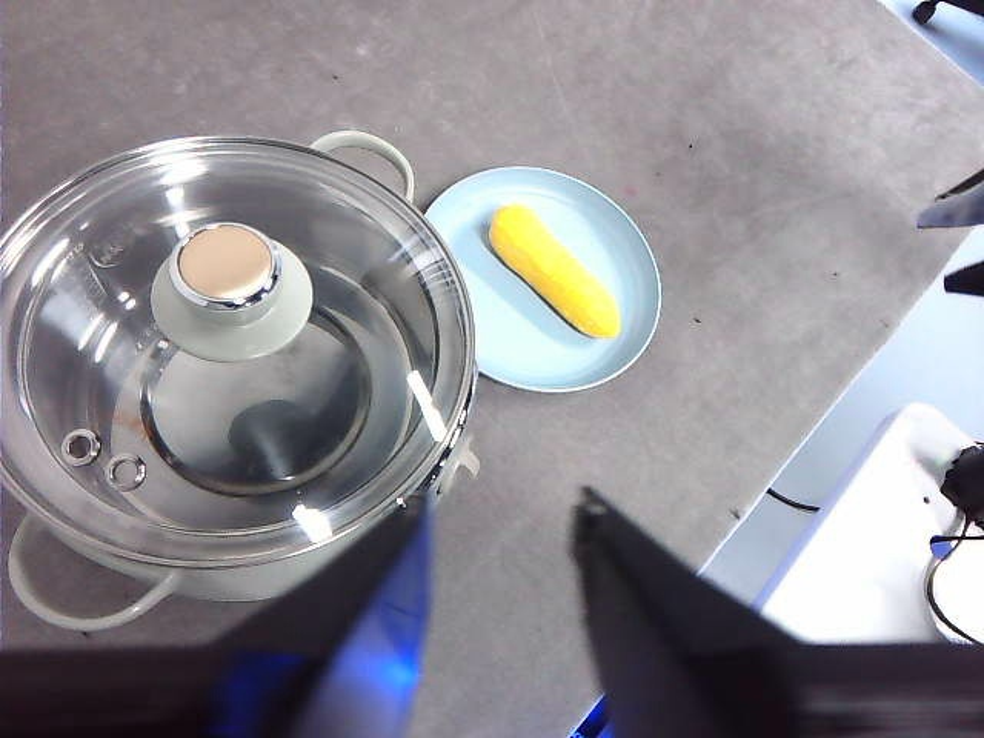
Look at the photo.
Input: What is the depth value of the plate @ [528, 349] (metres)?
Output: Around 0.54 m
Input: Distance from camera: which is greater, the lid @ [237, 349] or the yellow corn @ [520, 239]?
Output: The yellow corn
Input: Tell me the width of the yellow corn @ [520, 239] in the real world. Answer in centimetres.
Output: Around 4 cm
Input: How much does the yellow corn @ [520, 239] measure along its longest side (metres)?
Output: Around 0.13 m
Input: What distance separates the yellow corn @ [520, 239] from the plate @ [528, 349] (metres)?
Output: Around 0.09 m
